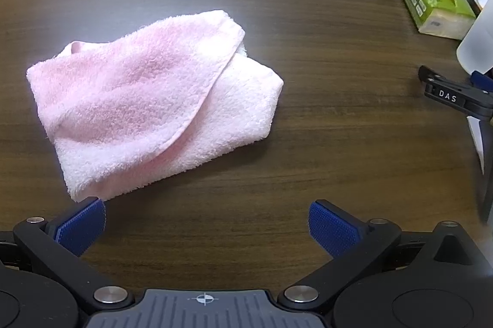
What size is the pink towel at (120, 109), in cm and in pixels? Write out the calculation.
Actual size: about 20.6 cm
Opposite edges: (48, 136), (254, 60)
Apparent size = sqrt((254 - 48)^2 + (136 - 60)^2) = 220 px
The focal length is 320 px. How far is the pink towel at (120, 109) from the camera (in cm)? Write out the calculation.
Distance = focal length * actual size / apparent size = 320 * 20.6 / 220 = 30.0 cm
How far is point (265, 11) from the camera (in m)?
0.37
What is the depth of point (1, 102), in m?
0.32
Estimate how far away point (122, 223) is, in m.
0.27
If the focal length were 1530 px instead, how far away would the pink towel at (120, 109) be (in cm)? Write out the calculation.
Distance = focal length * actual size / apparent size = 1530 * 20.6 / 220 = 143.3 cm
